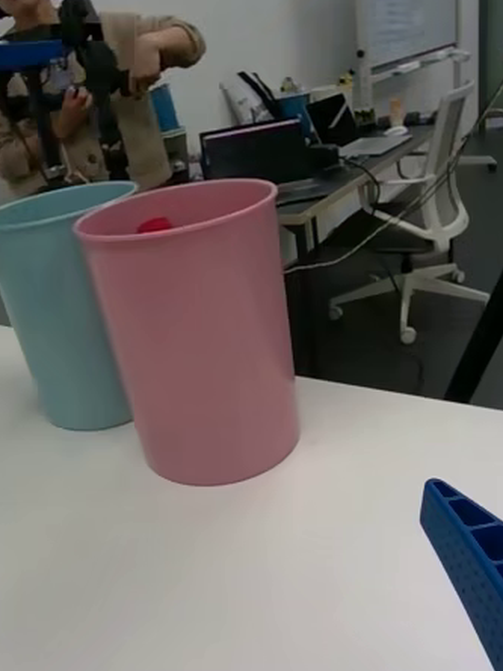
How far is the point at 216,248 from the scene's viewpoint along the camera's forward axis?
39.7 cm

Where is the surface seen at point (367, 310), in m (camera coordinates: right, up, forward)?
(0.500, 0.108, 2.634)

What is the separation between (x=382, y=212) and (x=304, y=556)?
1.93 meters

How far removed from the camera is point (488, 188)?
13.221 feet

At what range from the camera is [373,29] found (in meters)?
3.28

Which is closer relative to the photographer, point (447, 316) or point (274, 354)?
point (274, 354)

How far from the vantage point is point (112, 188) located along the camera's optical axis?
1.942 ft

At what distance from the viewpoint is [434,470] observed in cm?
46.2

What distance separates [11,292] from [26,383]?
212 millimetres

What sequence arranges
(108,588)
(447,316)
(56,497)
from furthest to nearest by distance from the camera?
(447,316) → (56,497) → (108,588)

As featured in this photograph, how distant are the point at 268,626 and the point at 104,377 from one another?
28.5cm

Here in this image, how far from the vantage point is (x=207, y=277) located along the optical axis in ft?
1.32

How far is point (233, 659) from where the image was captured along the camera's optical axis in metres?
0.34

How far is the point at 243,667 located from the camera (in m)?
0.33

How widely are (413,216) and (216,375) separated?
73.47 inches

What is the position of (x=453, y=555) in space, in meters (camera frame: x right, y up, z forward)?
(0.046, -0.050, 0.138)

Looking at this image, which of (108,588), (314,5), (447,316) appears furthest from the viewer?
(314,5)

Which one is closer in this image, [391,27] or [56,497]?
[56,497]

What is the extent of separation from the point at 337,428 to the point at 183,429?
0.478 ft

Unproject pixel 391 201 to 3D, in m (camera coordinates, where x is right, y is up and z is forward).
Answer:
(0.524, 0.502, 2.279)

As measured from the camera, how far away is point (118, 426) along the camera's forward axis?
580mm

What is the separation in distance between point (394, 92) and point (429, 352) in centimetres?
215.1

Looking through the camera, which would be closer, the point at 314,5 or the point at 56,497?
the point at 56,497
